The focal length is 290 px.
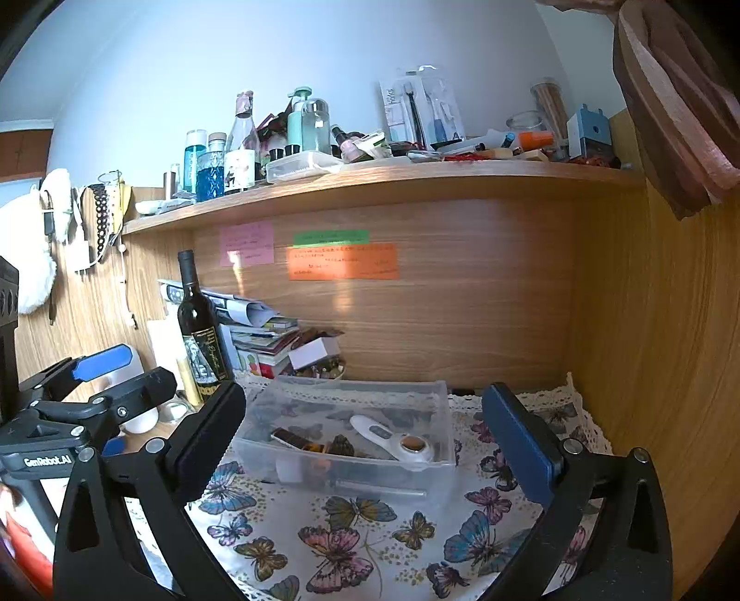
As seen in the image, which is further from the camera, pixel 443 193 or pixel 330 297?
pixel 330 297

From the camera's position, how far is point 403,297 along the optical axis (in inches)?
19.51

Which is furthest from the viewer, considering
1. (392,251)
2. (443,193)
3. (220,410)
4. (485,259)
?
(392,251)

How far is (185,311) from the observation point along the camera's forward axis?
1.308 feet

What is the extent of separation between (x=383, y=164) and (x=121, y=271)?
50.1 cm

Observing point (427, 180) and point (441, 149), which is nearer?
point (427, 180)

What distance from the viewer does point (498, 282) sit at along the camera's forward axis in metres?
0.44

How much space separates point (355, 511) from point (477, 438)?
200 mm

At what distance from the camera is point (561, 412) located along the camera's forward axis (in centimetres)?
34.8

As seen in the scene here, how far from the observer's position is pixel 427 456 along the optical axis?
0.30 meters

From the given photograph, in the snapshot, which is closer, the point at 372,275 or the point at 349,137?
the point at 349,137

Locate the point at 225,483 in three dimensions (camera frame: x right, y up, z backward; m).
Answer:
(-0.177, -0.228, -0.285)

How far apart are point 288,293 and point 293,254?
3.14 inches

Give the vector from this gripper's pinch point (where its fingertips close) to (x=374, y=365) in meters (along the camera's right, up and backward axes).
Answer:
(0.022, -0.077, -0.414)

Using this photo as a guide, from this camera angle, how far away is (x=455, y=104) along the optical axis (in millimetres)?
354

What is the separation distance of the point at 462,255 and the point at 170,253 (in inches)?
23.19

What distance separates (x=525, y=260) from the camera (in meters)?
0.42

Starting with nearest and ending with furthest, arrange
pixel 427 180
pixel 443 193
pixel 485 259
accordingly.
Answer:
pixel 427 180 < pixel 443 193 < pixel 485 259

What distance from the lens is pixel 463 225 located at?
17.11 inches

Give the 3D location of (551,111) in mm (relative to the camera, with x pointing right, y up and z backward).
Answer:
(282, 292, -280)

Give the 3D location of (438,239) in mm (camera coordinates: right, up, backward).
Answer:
(125, 111, -453)

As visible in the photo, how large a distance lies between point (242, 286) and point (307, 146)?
13.40 inches

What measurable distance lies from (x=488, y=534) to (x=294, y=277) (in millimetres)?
517

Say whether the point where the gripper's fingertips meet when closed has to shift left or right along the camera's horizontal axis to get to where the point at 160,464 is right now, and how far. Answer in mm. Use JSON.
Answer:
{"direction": "left", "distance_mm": 55}

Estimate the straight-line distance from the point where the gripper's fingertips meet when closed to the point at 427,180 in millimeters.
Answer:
209

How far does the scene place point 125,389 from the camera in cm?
10.0

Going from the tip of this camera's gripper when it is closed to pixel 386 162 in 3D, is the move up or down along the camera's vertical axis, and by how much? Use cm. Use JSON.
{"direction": "up", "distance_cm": 17.2}
